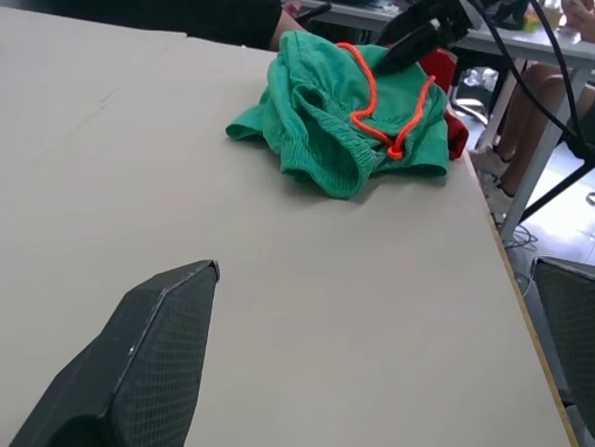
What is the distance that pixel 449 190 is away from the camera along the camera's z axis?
0.419 meters

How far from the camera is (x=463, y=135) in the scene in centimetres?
47.1

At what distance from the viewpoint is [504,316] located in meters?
0.292

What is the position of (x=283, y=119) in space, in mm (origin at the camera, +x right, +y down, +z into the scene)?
(-12, -88, 395)

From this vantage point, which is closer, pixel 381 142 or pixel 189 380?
pixel 189 380

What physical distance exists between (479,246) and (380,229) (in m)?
0.081

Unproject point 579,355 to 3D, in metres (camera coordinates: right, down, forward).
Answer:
(0.051, 0.024, 0.079)

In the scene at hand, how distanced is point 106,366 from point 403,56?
1.565 feet

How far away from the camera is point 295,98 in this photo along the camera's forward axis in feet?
1.344

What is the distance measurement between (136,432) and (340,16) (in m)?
1.127

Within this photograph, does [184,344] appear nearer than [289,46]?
Yes

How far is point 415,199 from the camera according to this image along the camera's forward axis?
0.398 metres

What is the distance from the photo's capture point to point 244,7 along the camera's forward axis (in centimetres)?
98.7

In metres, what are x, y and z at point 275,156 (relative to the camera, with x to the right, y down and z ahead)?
(-0.020, -0.063, 0.435)

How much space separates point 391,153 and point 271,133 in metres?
0.108

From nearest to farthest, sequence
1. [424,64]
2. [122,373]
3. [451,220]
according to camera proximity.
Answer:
[122,373] < [451,220] < [424,64]

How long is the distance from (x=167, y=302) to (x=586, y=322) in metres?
0.072

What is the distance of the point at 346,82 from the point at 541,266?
39.3cm

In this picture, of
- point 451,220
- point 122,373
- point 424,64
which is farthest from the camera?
point 424,64

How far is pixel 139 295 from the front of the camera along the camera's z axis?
0.076 m

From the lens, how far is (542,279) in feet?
0.309

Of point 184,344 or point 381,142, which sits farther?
point 381,142

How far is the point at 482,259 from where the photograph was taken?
1.119ft
